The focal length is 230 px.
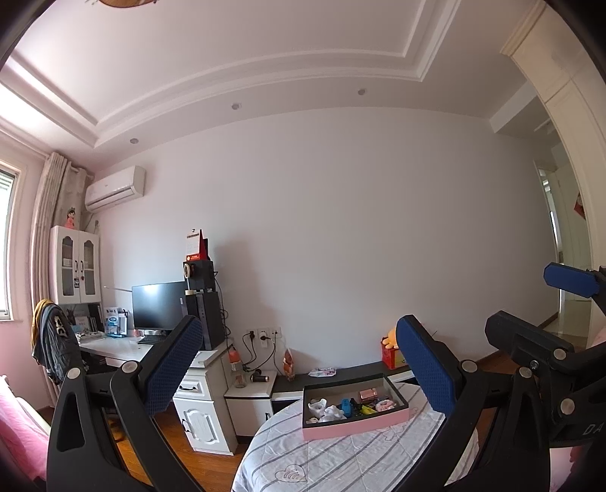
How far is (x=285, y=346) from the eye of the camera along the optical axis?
1600 millimetres

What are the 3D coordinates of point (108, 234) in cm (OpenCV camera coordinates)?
(-192.1, -14.9, 180.4)

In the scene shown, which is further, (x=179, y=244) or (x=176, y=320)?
(x=179, y=244)

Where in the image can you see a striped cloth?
(341, 457)

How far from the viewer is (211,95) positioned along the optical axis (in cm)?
145.4

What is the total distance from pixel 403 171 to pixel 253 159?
1.264 metres

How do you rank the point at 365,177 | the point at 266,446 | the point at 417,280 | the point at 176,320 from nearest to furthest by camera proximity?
1. the point at 266,446
2. the point at 176,320
3. the point at 417,280
4. the point at 365,177

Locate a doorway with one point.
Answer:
[575,236]

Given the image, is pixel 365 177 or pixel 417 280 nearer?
pixel 417 280

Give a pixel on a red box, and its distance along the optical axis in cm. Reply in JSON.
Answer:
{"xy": [392, 353], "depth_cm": 136.3}

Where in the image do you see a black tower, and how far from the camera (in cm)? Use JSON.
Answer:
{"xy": [206, 322], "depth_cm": 132.0}

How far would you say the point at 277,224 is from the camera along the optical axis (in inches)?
68.00

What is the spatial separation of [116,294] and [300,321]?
5.762 feet

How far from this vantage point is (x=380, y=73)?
1.416m

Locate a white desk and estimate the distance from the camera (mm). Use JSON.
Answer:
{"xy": [125, 349], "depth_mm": 1232}

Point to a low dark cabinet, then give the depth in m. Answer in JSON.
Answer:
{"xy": [341, 372], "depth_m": 1.492}

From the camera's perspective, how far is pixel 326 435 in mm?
445

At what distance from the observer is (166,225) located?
177.4 cm

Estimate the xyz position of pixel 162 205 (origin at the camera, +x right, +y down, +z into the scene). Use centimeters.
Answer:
(-120.1, -38.6, 180.4)

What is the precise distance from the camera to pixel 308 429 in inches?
17.81

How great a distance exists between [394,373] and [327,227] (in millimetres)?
1149

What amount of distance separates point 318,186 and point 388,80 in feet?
3.721

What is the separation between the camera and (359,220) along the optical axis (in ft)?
5.607
